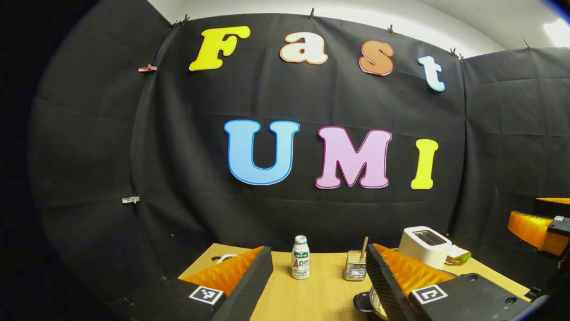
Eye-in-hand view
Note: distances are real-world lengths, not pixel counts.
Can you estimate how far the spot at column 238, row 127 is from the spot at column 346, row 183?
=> 0.583 meters
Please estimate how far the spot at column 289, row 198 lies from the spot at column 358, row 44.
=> 0.994 meters
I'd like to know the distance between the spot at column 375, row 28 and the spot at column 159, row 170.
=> 1.507 meters
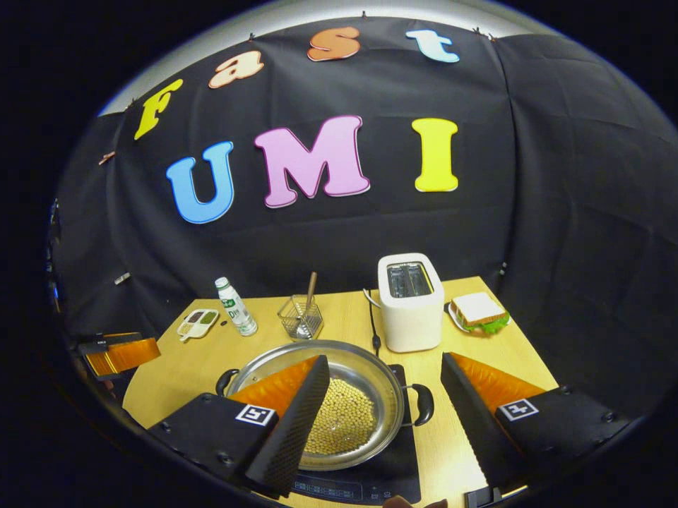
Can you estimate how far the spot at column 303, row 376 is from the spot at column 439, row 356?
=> 0.419 meters
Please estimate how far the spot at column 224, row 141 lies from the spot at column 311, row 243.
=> 0.597 meters
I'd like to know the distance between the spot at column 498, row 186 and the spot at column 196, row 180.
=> 1.227 meters
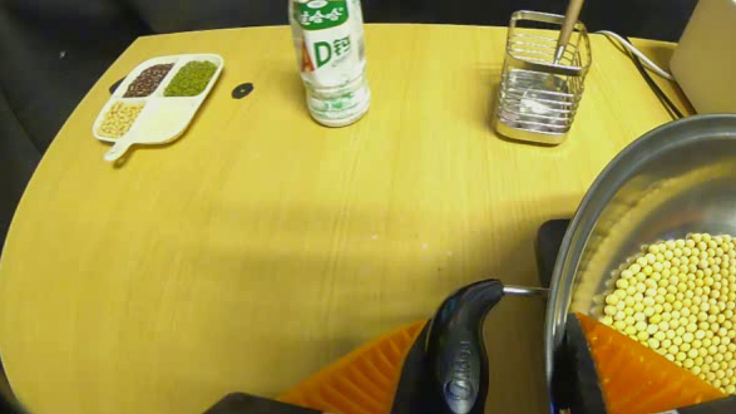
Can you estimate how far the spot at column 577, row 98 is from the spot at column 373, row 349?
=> 0.304 meters
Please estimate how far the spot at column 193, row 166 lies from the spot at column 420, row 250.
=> 0.252 meters
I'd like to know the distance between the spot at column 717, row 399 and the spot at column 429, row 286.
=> 0.236 meters
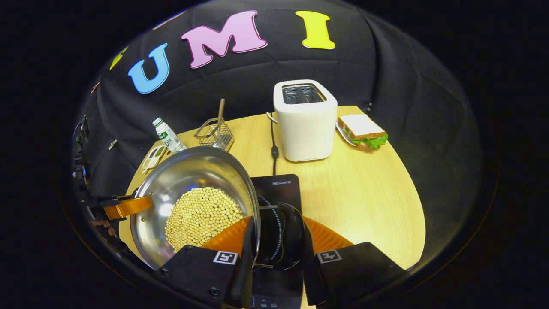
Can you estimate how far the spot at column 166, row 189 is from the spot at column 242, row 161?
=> 0.232 meters
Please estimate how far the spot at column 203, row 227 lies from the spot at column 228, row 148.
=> 0.312 meters
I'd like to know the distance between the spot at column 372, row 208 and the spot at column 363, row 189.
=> 0.054 meters
